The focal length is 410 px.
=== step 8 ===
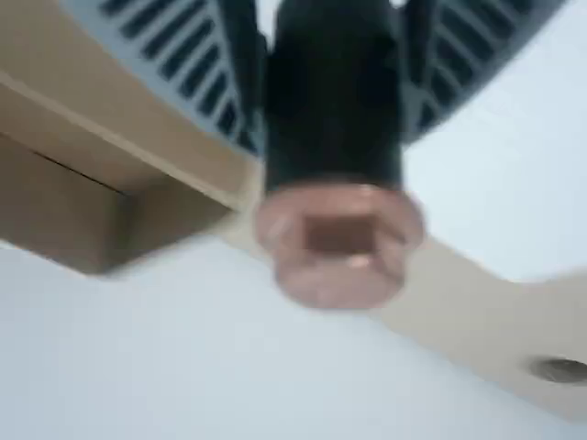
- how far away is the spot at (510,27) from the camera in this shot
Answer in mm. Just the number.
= 102
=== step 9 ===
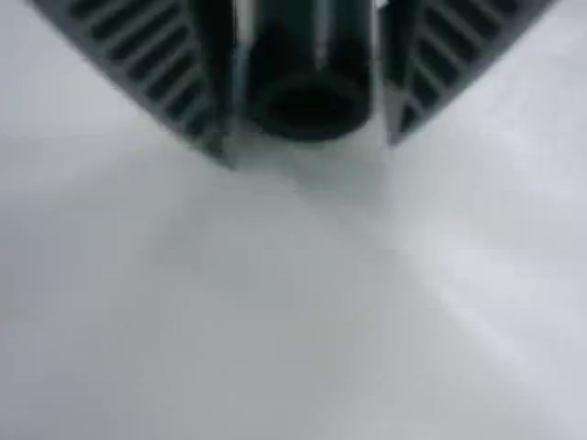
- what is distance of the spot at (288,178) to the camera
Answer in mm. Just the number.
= 122
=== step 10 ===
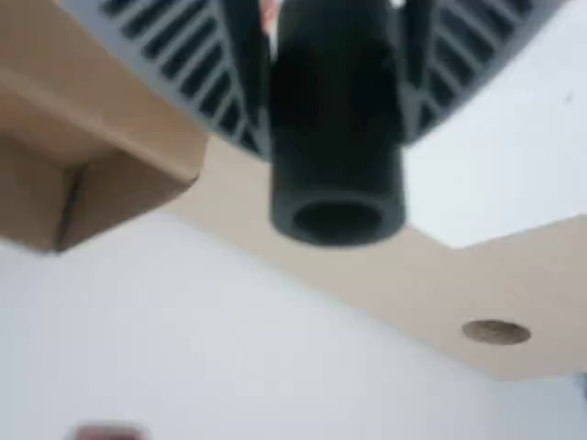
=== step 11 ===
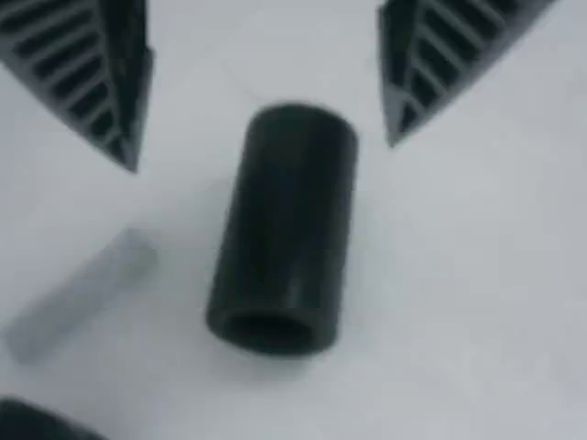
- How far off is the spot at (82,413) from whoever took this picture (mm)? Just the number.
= 224
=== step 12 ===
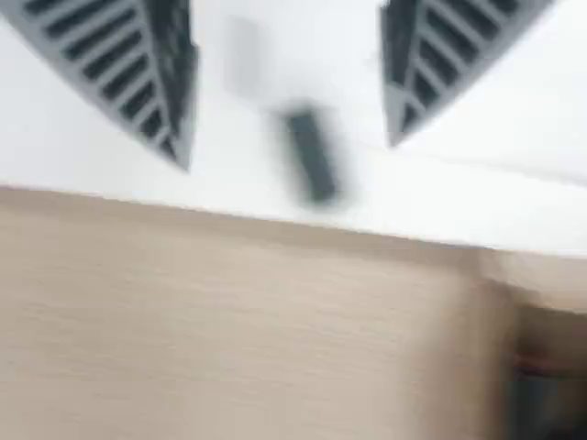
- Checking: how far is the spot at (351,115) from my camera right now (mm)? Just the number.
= 294
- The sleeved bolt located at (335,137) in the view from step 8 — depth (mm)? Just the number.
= 123
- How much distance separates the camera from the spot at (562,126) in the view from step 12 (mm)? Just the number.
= 280
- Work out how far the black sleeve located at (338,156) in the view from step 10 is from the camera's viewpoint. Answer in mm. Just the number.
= 115
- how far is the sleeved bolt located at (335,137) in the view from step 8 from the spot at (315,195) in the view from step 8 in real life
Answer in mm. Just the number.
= 20
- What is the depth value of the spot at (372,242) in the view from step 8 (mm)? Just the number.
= 110
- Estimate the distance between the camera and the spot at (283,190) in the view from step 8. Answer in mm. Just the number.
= 118
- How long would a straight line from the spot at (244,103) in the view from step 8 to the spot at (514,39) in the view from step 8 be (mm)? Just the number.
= 81
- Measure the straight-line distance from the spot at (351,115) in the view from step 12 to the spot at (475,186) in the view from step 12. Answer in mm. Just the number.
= 98
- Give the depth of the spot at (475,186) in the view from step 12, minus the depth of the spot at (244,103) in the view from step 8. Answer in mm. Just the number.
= 139
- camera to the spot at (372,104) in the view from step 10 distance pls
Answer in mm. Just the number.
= 121
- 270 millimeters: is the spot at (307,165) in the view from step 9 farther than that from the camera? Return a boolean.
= false
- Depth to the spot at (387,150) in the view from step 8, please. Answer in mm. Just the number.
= 126
